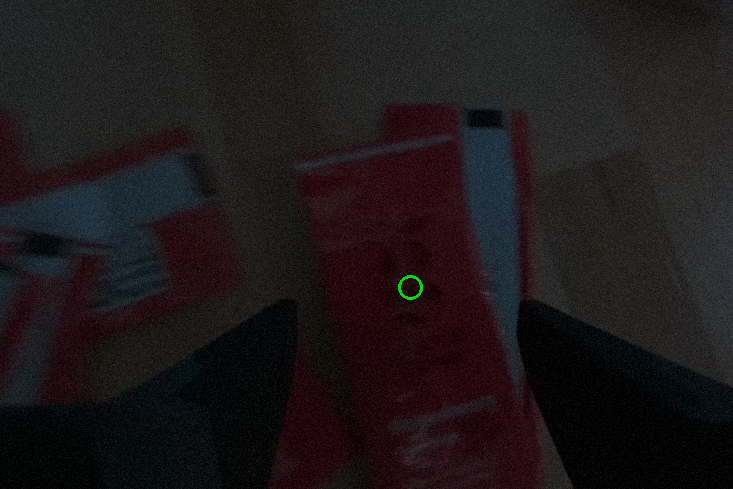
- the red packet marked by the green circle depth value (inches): 5.1
